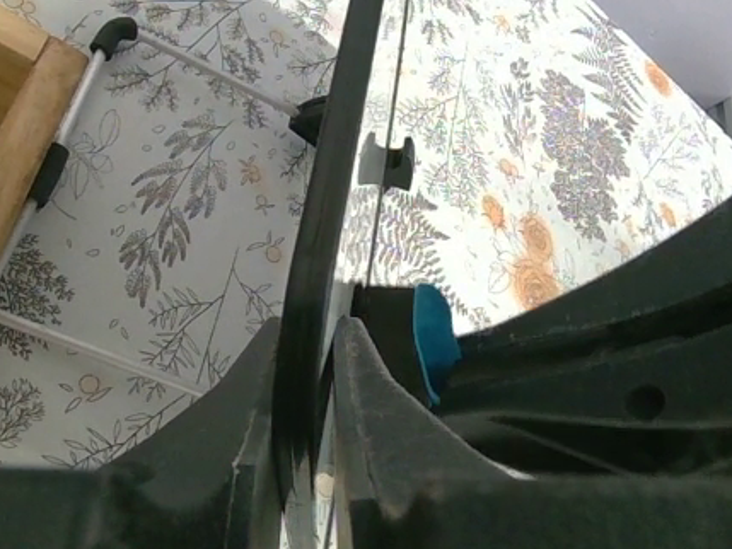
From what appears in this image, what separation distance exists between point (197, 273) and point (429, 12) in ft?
0.953

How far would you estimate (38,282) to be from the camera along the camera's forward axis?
10.39 inches

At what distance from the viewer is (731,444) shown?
169 millimetres

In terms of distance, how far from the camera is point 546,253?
47.6 centimetres

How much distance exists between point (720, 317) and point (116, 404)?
20.0 centimetres

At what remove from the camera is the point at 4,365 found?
24.6cm

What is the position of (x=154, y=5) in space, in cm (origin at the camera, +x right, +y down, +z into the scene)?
(-10.4, -13.2, 34.9)

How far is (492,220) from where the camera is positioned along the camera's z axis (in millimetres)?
453

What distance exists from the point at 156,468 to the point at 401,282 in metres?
0.313

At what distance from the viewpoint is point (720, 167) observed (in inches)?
28.13

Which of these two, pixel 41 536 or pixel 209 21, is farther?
pixel 209 21

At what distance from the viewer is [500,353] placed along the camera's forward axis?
198 mm

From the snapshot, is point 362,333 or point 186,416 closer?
point 186,416

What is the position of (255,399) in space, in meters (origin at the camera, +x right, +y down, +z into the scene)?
(-0.015, 0.017, 0.098)

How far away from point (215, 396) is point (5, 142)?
0.527 feet

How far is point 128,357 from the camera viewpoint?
0.902 ft

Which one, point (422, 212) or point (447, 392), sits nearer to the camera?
point (447, 392)
